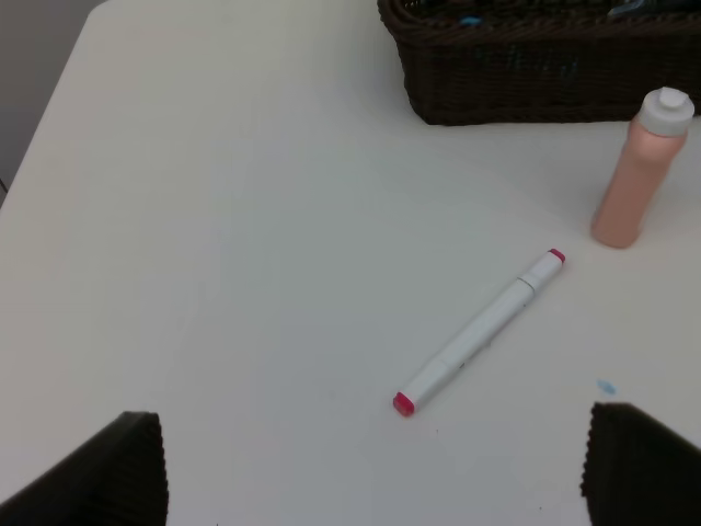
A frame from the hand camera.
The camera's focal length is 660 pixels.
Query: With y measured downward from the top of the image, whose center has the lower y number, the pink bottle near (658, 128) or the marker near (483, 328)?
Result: The pink bottle.
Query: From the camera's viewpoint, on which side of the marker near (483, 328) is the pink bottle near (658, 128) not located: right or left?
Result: Left.
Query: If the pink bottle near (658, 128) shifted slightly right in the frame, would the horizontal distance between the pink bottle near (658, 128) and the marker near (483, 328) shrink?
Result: No.
